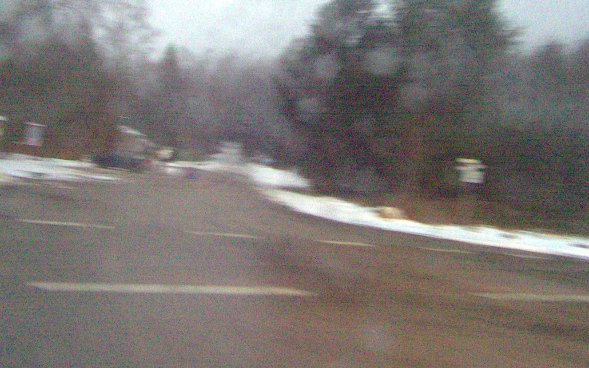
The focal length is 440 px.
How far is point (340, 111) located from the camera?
30.7 metres

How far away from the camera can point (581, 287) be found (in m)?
8.77

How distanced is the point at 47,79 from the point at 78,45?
2972mm

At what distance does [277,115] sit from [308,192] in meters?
6.76

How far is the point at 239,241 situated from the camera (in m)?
8.44

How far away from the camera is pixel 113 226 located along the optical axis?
8.07 meters

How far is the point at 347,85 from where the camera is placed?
101ft

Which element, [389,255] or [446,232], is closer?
[389,255]

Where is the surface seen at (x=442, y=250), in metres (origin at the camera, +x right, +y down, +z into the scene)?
(3.62, 1.57, 11.32)

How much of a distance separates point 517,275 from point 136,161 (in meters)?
24.9

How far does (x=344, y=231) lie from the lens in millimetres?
12157

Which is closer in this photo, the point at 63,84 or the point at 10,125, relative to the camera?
the point at 10,125

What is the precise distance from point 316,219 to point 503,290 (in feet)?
26.7

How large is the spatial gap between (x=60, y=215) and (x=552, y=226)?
880 inches

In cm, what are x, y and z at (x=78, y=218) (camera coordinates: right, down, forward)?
(-427, 67, 836)

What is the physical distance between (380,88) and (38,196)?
26.0 meters

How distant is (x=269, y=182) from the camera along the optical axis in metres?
38.8

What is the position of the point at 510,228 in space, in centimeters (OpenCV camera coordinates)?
(974, 194, 2103)

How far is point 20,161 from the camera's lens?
22.5 meters

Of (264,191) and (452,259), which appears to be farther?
(264,191)

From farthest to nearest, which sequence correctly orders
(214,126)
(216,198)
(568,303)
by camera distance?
(214,126) > (216,198) > (568,303)

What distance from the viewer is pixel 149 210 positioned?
1113 cm

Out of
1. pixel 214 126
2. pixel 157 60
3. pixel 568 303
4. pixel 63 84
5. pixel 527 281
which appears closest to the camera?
pixel 568 303
